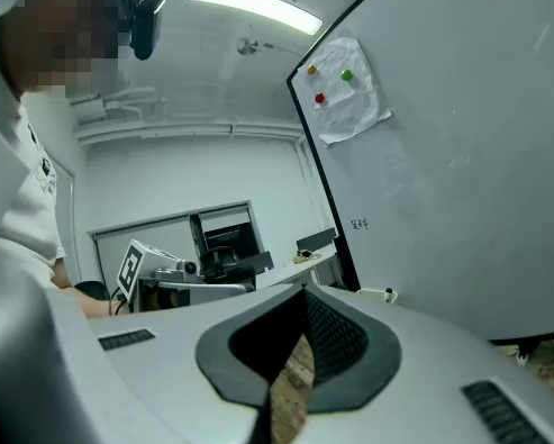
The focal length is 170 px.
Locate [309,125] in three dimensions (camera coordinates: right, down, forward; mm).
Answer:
(93, -295, 461)

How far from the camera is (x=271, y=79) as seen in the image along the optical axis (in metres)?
2.233

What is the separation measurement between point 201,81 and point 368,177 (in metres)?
2.824

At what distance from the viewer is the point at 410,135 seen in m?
0.239

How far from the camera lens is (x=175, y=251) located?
209.5cm

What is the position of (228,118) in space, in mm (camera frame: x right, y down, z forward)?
(-724, -1423, 2132)

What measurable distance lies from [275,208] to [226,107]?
1.916 meters

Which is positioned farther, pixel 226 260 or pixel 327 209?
pixel 327 209

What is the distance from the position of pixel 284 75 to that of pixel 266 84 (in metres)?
0.338

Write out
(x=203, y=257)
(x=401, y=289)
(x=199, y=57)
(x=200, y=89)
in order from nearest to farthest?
(x=401, y=289)
(x=203, y=257)
(x=199, y=57)
(x=200, y=89)

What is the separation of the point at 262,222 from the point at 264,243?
1.037 ft

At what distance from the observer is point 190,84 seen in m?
1.931

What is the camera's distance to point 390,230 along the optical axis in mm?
333

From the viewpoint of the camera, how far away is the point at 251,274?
144.1cm

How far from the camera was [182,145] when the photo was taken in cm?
222.2

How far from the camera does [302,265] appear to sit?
2032mm

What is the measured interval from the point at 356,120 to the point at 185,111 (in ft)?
9.322

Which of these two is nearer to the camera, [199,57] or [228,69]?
[199,57]

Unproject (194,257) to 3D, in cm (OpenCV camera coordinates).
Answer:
(-107.5, 47.7, 218.1)

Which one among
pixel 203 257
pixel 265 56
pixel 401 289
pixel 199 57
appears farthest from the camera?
pixel 265 56

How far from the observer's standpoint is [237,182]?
98.50 inches

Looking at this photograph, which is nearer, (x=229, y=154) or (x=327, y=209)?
(x=229, y=154)

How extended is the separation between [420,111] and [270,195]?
2.509m
